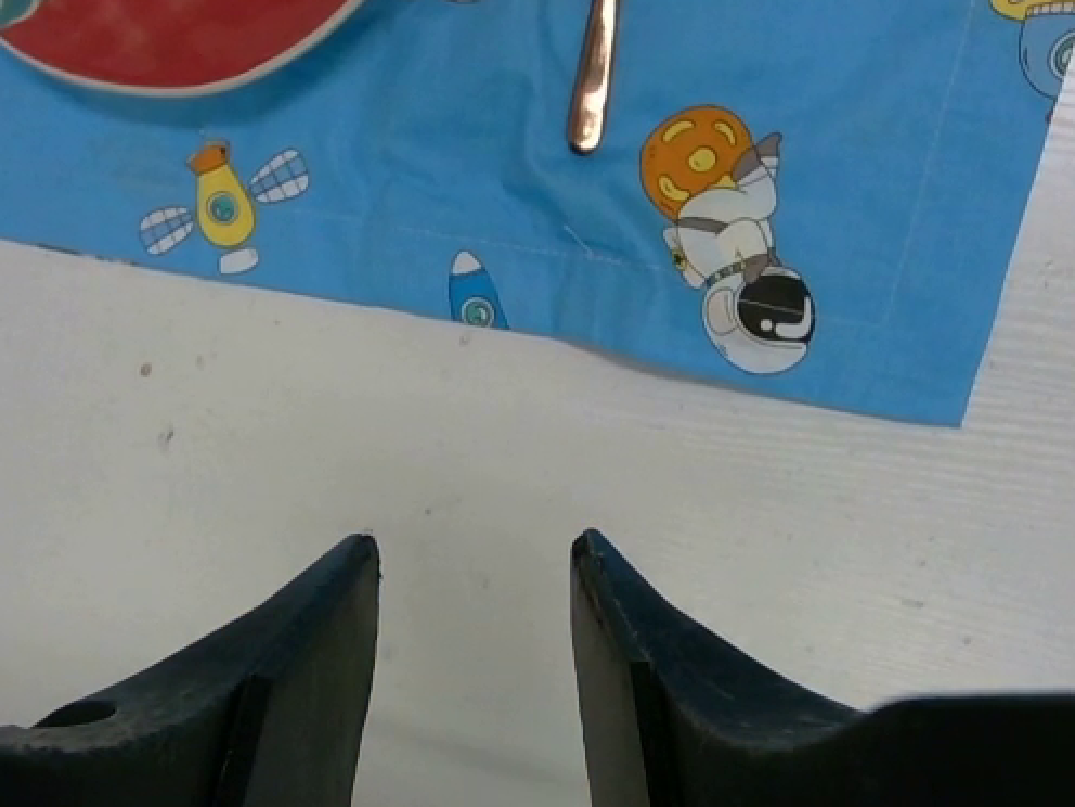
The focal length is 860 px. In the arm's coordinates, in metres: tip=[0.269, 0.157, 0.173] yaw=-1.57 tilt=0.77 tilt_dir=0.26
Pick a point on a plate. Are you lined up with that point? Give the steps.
Plate: pixel (144, 3)
Where the gripper would land if it went straight down: (595, 436)
Error right in the image ~ -0.148 m
Error up in the image ~ 0.147 m
Image right, in the arm's axes = (cos(yaw), sin(yaw)) = (cos(-1.57), sin(-1.57)) = (0.001, -1.000)
Image up, in the arm's axes = (-sin(yaw), cos(yaw)) = (1.000, 0.001)
Move = error right * image right + error up * image up = -0.148 * (0.001, -1.000) + 0.147 * (1.000, 0.001) = (0.147, 0.148) m
Goal = tip + move = (0.269, 0.157) + (0.147, 0.148) = (0.416, 0.305) m
Length of the move = sqrt(0.147**2 + 0.148**2) = 0.209 m
Lined up (within 0.02 m)? 0.209 >= 0.02, so no
